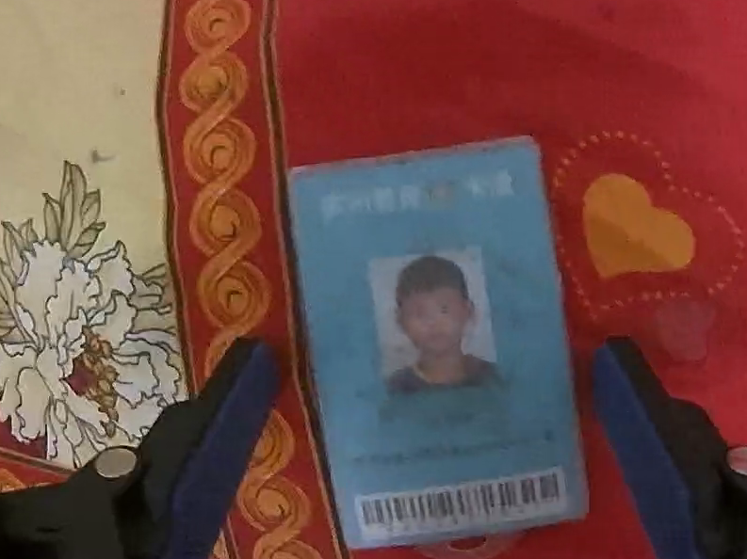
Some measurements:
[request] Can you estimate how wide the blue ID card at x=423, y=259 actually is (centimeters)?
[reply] 5.6 cm
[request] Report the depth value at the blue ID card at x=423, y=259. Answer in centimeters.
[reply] 12.5 cm
